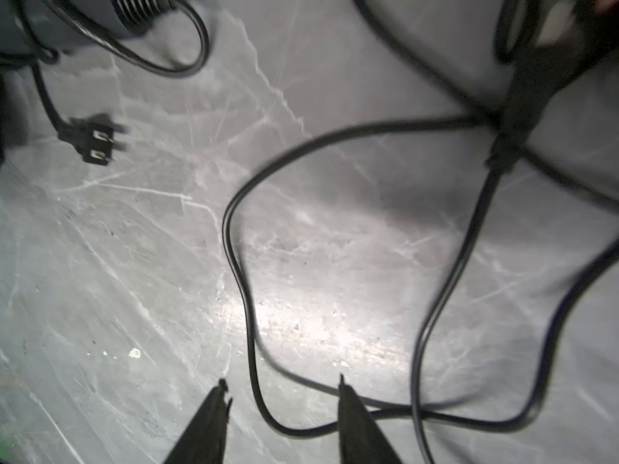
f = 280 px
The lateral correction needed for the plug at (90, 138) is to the left.
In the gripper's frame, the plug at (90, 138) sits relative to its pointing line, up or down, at 61 mm up.
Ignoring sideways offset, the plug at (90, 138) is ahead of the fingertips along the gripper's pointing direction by 146 mm.
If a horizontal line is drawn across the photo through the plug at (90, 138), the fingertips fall below it.
